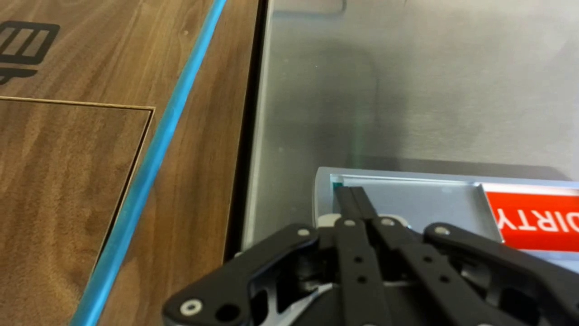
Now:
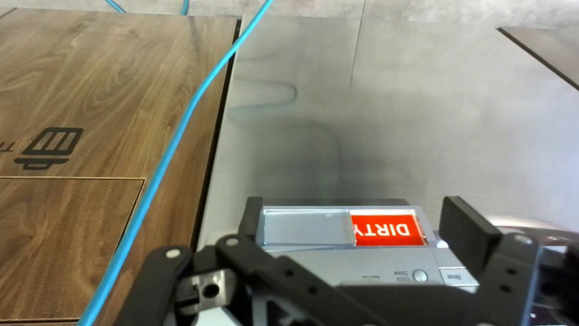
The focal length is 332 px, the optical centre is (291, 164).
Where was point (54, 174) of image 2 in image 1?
[14, 93]
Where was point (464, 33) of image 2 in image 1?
out of view
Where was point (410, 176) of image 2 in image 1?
[564, 130]
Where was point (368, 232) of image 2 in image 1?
[523, 225]
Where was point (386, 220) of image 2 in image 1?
[546, 204]
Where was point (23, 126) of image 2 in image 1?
out of view
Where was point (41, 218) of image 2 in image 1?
out of view
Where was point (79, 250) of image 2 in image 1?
[52, 222]
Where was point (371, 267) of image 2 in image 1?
hidden
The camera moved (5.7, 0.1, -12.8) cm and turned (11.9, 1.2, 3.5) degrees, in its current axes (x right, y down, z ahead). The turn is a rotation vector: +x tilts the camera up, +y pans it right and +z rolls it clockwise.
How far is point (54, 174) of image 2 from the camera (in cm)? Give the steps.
Same point in image 1: (14, 93)
Lens distortion: small
Corrected for the turn = (14, 93) rotated by (-11.9, -1.2, -3.5) degrees = (5, 179)
Shift in x = 5 - 54 = -49 px
Pixels from centre = 5 - 291 = -286 px
Depth = (focal length * move right - pixels from centre * move ahead) / shift = (332 * 5.7 - (-286) * (-12.8)) / (-49) = (1892.4 - 3660.8) / (-49) = -1768.4 / (-49) = 36.1 cm
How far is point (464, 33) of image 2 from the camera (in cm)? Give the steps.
Same point in image 1: out of view, so can't triangulate
Estimated depth ~ 72.9 cm
